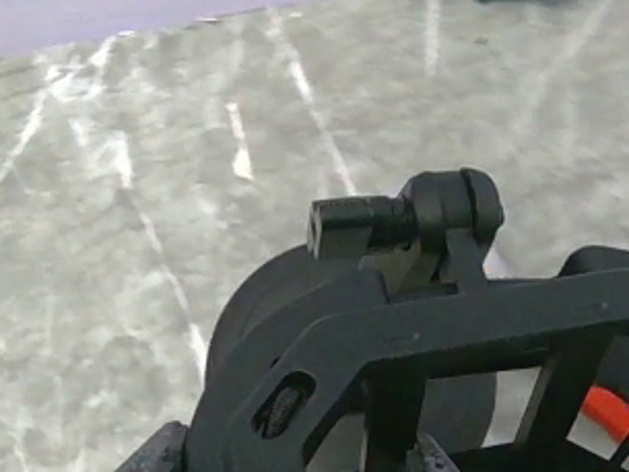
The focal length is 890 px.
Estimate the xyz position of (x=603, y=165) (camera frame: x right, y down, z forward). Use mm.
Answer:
(147, -35, 456)

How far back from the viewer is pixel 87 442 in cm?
39.8

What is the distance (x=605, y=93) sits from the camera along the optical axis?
47.3cm

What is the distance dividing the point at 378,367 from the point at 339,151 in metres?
0.33

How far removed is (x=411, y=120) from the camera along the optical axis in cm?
46.5

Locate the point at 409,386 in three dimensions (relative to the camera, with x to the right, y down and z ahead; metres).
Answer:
(0.015, 0.023, 0.137)

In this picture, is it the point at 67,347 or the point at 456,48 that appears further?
the point at 456,48

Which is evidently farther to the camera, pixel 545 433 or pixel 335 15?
pixel 335 15

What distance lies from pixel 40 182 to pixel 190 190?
7.5cm

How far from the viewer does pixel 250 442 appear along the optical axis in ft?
0.40

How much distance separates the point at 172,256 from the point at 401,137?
0.428 feet

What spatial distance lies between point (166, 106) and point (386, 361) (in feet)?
1.17

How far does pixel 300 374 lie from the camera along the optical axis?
12.9 centimetres

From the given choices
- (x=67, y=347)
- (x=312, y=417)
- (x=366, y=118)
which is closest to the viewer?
(x=312, y=417)

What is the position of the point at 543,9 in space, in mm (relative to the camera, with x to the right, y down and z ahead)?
(124, -121, 494)

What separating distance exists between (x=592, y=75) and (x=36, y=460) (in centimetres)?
33.9

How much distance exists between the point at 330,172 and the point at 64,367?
0.526 feet

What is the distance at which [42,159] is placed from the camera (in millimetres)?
455

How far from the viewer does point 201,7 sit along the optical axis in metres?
0.48

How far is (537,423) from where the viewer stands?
0.498ft

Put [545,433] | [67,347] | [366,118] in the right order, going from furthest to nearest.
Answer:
[366,118] > [67,347] > [545,433]

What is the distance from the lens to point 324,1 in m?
0.49
